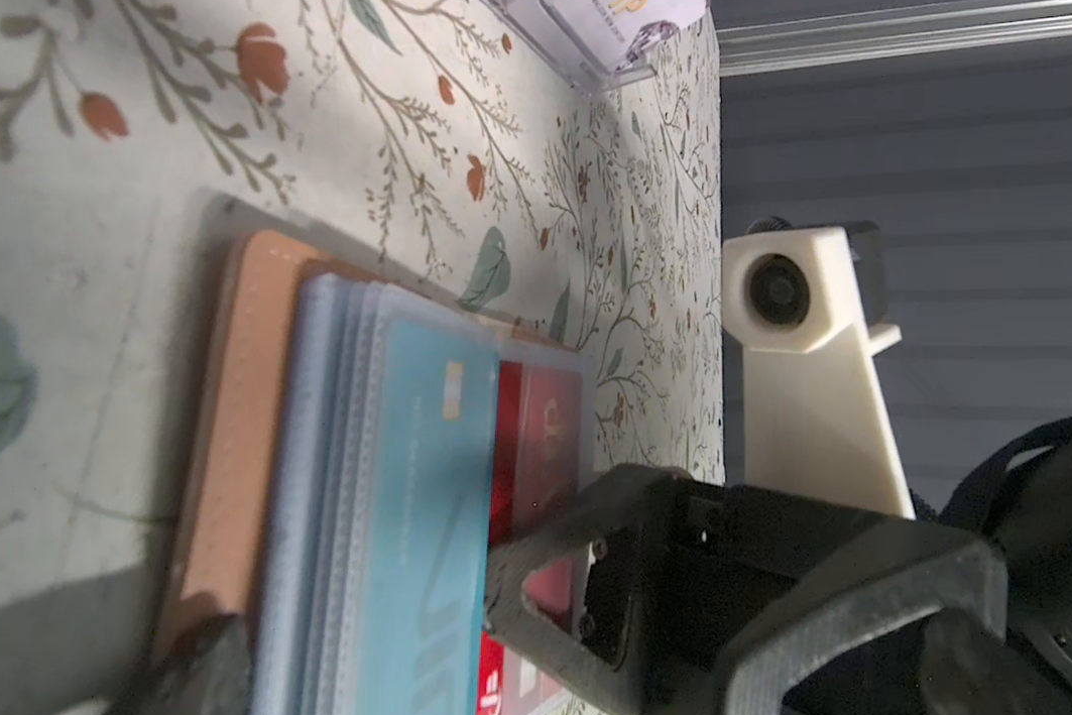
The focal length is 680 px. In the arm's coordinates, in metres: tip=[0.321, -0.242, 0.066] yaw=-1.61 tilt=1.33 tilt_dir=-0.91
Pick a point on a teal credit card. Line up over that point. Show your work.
Teal credit card: pixel (418, 631)
Going straight down, the gripper lands at: (351, 631)
Error right in the image: about 0.021 m
Error up in the image: about -0.005 m
Image right, in the arm's axes = (cos(yaw), sin(yaw)) = (cos(-1.61), sin(-1.61)) = (-0.039, -0.999)
Image up, in the arm's axes = (-sin(yaw), cos(yaw)) = (0.999, -0.039)
Move = error right * image right + error up * image up = 0.021 * (-0.039, -0.999) + (-0.005) * (0.999, -0.039) = (-0.006, -0.021) m
Target = tip + move = (0.321, -0.242) + (-0.006, -0.021) = (0.315, -0.263) m
Length of the move = sqrt((-0.006)^2 + (-0.021)^2) = 0.022 m
Lined up to begin with (within 0.02 m)? 0.022 >= 0.02, so no
